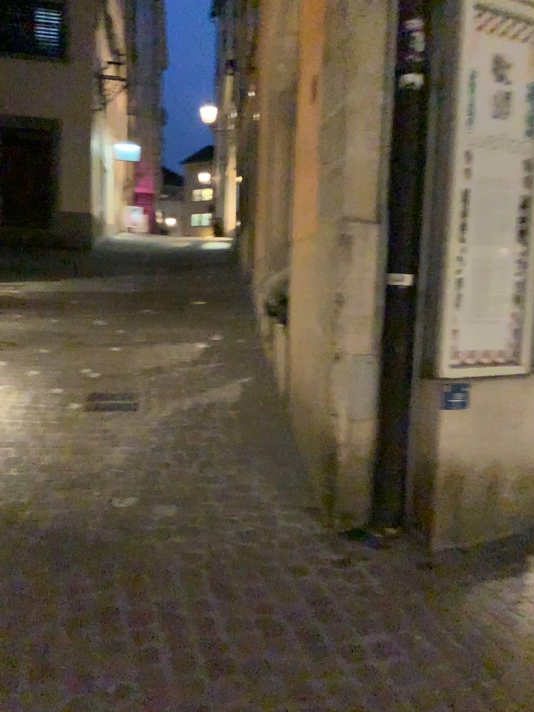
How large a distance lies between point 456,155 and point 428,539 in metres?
1.69

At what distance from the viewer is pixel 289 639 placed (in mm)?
1926

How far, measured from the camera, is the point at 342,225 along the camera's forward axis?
8.72ft

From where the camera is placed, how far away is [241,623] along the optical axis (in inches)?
79.0

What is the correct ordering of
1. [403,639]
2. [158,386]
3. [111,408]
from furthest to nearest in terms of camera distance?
[158,386] → [111,408] → [403,639]

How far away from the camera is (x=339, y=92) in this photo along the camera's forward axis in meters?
2.63

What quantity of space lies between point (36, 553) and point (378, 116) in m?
2.36

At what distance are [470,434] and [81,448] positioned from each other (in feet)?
7.12

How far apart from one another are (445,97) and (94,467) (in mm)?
2509

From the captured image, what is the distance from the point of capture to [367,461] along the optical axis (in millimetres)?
2742

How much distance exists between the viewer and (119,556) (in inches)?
94.2

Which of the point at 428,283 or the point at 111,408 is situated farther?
the point at 111,408

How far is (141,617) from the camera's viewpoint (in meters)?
2.02

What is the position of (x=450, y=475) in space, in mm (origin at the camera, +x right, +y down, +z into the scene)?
(833, 575, 2672)

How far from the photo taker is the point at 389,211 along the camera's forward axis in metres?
2.65

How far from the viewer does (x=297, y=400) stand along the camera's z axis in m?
3.45

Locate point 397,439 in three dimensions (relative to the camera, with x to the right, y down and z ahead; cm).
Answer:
(60, 41, 269)

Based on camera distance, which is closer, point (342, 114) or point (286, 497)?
point (342, 114)

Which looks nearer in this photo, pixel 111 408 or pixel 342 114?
pixel 342 114

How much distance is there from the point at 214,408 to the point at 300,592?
2139 millimetres

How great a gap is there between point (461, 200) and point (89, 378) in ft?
11.0

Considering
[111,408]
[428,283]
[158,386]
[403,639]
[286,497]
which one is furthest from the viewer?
[158,386]

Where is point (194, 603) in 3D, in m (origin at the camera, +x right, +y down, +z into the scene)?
(-0.25, 0.91, 2.11)
